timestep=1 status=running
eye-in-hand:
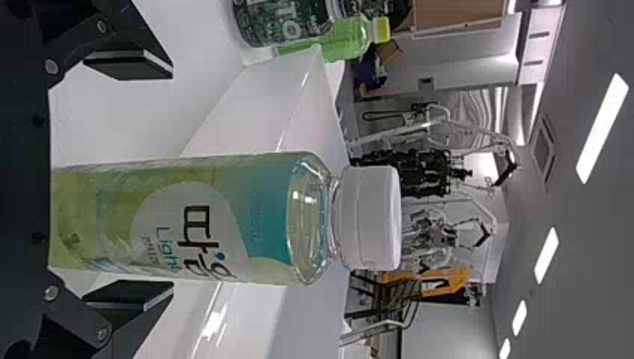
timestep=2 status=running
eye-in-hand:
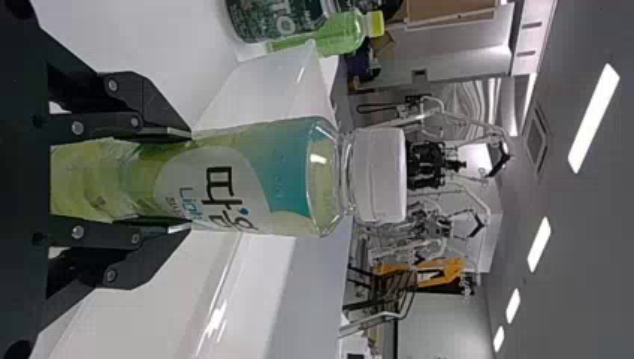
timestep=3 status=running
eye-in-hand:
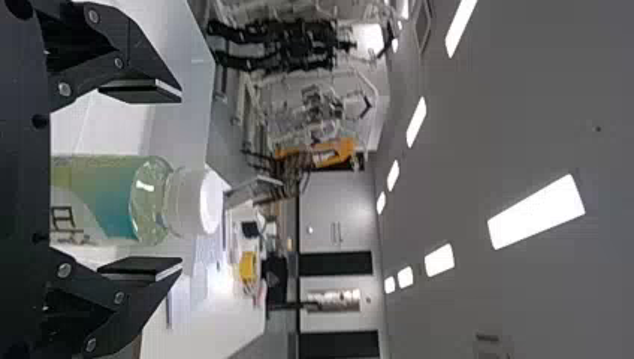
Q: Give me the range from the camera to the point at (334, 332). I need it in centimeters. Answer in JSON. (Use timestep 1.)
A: {"estimate_cm": 40.8}
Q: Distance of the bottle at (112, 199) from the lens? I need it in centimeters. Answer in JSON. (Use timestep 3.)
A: {"estimate_cm": 17.3}
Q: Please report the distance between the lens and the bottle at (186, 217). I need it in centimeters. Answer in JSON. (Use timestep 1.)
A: {"estimate_cm": 12.3}
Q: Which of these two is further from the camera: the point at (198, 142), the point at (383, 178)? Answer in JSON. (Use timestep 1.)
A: {"estimate": "point at (198, 142)"}
